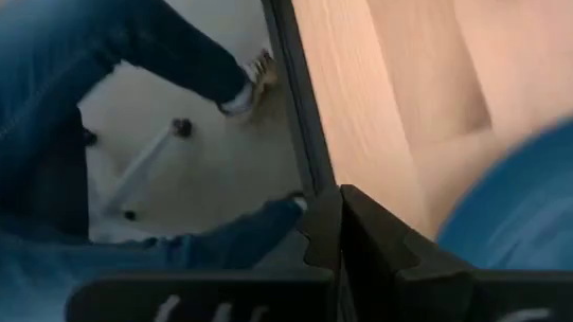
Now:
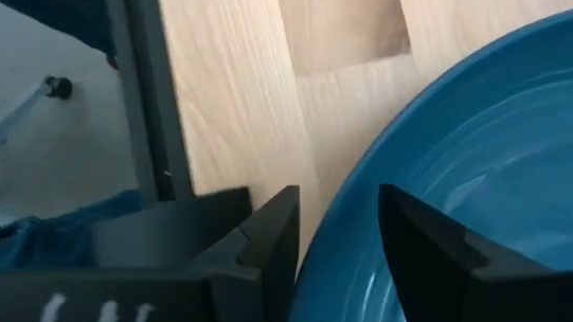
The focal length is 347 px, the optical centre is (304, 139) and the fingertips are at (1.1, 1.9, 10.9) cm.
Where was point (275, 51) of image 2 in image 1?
[396, 135]
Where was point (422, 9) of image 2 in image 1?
[499, 98]
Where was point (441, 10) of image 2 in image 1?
[514, 98]
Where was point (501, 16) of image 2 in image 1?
[563, 99]
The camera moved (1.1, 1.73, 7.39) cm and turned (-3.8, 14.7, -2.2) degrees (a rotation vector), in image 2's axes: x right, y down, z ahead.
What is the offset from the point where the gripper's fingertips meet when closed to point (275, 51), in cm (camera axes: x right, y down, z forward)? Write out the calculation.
In image 1: (396, 135)
Lens distortion: small
Without the rotation = (396, 135) rotated by (3.8, -14.7, 2.2) degrees = (306, 114)
Shift in y = 114 - 51 = 63 px
Pixels from centre = 114 - 139 = -25 px
Depth = (focal length * move down - pixels from centre * move ahead) / shift = (347 * 1.73 - (-25) * 7.39) / 63 = (600.31 - (-184.75)) / 63 = 785.06 / 63 = 12.5 cm
Right of the camera = (x - centre x) * depth / focal length = (275 - 304) * 12.5 / 347 = -1.0 cm
Down from the camera = (y - centre y) * depth / focal length = (51 - 139) * 12.5 / 347 = -3.2 cm
From the fingertips = (right, down, depth) - fingertips = (-1.0, -3.2, 12.5) - (1.1, 1.9, 10.9) = (-2.1, -5.1, 1.6) cm
Between the fingers? no
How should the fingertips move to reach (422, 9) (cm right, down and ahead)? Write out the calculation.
In image 1: (499, 98)
Lens distortion: small
Without the rotation = (499, 98) rotated by (3.8, -14.7, 2.2) degrees = (397, 85)
Shift in y = 85 - 9 = 76 px
Pixels from centre = 85 - 139 = -54 px
Depth = (focal length * move down - pixels from centre * move ahead) / shift = (347 * 1.73 - (-54) * 7.39) / 76 = (600.31 - (-399.06)) / 76 = 999.37 / 76 = 13.1 cm
Right of the camera = (x - centre x) * depth / focal length = (422 - 304) * 13.1 / 347 = 4.5 cm
Down from the camera = (y - centre y) * depth / focal length = (9 - 139) * 13.1 / 347 = -4.9 cm
From the fingertips = (right, down, depth) - fingertips = (4.5, -4.9, 13.1) - (1.1, 1.9, 10.9) = (3.4, -6.8, 2.2) cm
Between the fingers? no
